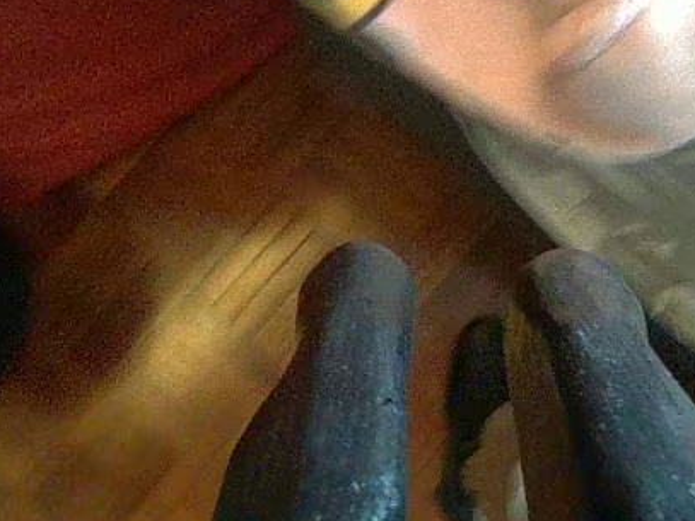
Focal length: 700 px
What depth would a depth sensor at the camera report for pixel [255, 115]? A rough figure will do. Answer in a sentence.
In camera coordinates, pixel [255, 115] has a depth of 69 cm.

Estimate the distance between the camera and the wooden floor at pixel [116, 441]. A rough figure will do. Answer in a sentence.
The camera is separated from the wooden floor at pixel [116, 441] by 68 cm.

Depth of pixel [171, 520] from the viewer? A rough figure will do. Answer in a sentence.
Along the camera's viewing axis, pixel [171, 520] is 67 cm out.

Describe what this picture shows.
Two dark, rounded gripper fingers reach over a brown wooden surface, with something red at the upper left and pale, blurry shapes at the upper right.

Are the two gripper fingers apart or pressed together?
Apart

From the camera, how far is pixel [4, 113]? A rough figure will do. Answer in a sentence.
Looking through the camera, pixel [4, 113] is about 50 cm away.

